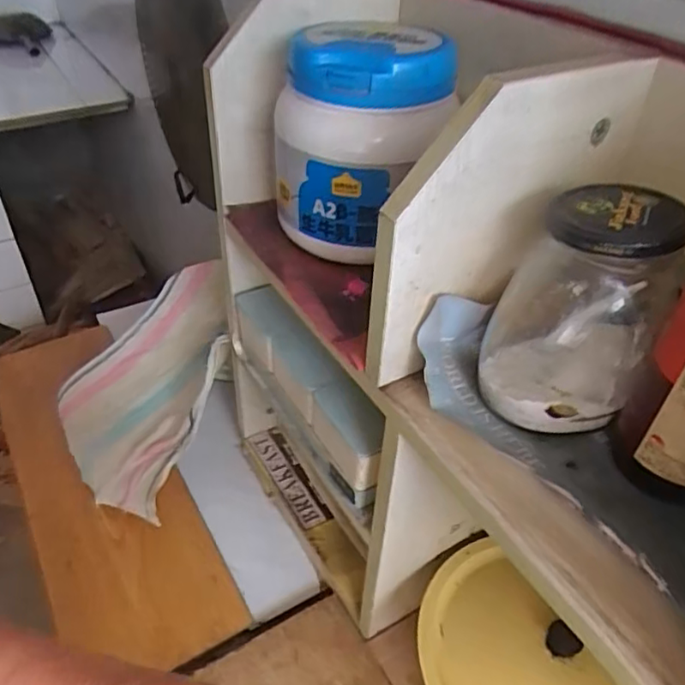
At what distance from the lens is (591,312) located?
1.164ft

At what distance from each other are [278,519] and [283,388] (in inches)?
8.61

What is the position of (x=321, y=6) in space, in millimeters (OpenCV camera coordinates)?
(-17, -272, 489)

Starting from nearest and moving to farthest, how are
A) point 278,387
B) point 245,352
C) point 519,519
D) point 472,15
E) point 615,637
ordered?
1. point 615,637
2. point 519,519
3. point 472,15
4. point 278,387
5. point 245,352

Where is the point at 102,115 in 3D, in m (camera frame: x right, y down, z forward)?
(-0.612, -0.578, 1.530)

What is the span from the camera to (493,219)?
0.369m

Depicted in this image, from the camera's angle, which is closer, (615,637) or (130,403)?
(615,637)

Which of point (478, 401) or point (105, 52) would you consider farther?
point (105, 52)

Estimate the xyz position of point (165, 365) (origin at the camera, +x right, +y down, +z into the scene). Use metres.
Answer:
(-0.231, 0.030, 0.784)

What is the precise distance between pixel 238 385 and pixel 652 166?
486 mm

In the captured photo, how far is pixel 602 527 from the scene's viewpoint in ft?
1.001

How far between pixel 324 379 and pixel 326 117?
0.205 metres

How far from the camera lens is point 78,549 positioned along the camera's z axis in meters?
0.663

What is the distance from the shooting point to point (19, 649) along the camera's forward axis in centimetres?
24.8

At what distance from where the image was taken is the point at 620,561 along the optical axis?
11.71 inches

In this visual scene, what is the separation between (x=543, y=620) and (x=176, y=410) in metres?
0.451

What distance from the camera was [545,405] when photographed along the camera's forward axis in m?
0.351

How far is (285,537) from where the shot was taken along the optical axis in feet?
2.313

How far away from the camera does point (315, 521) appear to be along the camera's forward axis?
0.677 metres

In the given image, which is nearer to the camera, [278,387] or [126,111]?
[278,387]

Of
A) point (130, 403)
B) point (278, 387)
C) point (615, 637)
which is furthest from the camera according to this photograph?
point (130, 403)

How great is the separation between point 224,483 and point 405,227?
51.0 cm

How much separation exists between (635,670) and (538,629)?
21.8cm
